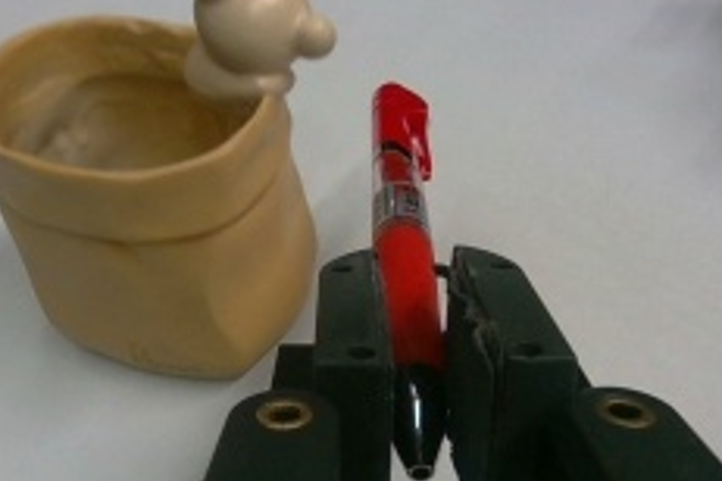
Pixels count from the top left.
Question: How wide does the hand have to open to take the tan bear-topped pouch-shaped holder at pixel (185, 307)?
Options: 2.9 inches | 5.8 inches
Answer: 2.9 inches

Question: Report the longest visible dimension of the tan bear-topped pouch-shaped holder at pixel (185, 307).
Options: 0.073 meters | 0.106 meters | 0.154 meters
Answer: 0.106 meters

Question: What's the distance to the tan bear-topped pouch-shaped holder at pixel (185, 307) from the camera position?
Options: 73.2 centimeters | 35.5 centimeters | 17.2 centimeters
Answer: 17.2 centimeters

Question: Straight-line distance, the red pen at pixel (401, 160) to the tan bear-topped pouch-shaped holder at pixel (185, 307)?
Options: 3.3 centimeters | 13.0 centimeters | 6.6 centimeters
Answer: 6.6 centimeters

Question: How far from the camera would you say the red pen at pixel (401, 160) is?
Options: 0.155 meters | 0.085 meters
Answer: 0.155 meters

